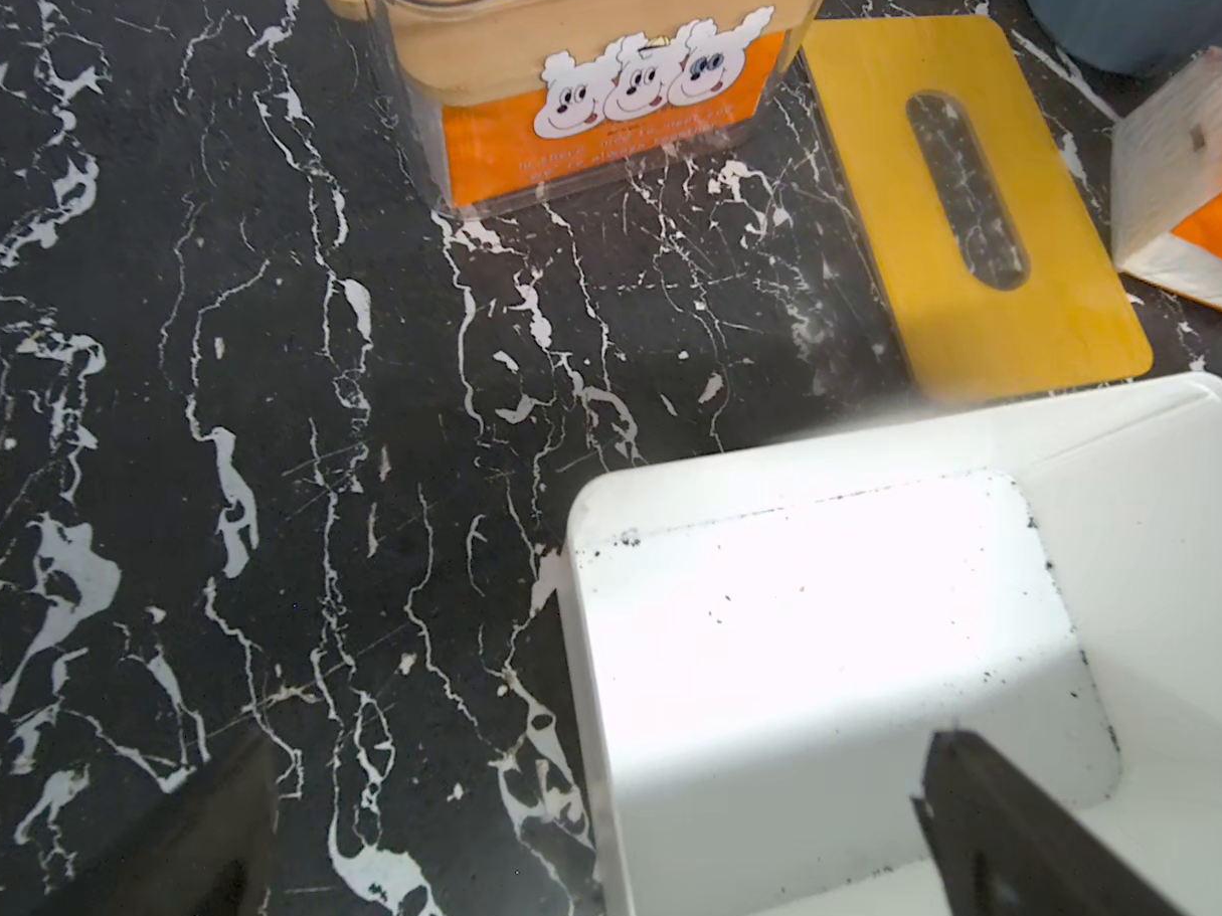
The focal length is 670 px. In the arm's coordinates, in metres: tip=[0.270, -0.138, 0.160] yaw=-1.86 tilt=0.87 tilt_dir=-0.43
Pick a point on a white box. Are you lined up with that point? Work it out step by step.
White box: pixel (803, 611)
Going straight down, the gripper lands at: (543, 718)
Offset right in the picture ≈ 0.096 m
Offset up in the picture ≈ 0.033 m
Picture right, in the arm's axes = (cos(yaw), sin(yaw)) = (cos(-1.86), sin(-1.86)) = (-0.285, -0.958)
Picture up, in the arm's axes = (-sin(yaw), cos(yaw)) = (0.958, -0.285)
Move = offset right × picture right + offset up × picture up = 0.096 × (-0.285, -0.958) + 0.033 × (0.958, -0.285) = (0.004, -0.101) m
New position = tip + move = (0.270, -0.138) + (0.004, -0.101) = (0.274, -0.239) m
Length of the move = √(0.004² + (-0.101)²) = 0.101 m
Lined up (within 0.02 m)? 0.101 ≥ 0.02, so no
